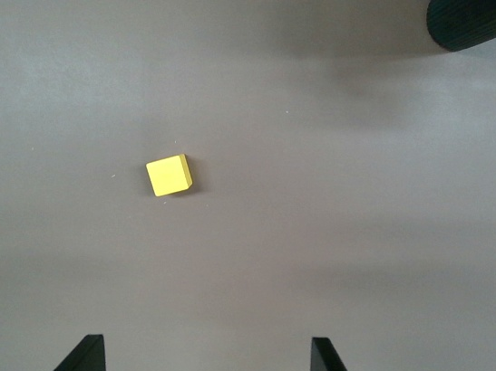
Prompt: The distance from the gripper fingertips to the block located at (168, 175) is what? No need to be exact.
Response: 362 mm.

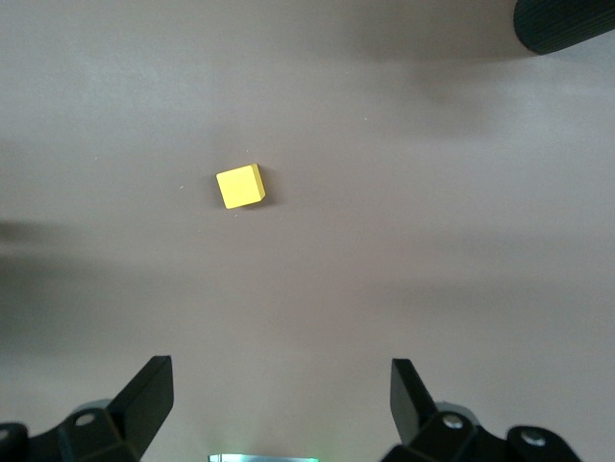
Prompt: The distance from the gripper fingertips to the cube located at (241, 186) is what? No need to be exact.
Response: 362 mm.

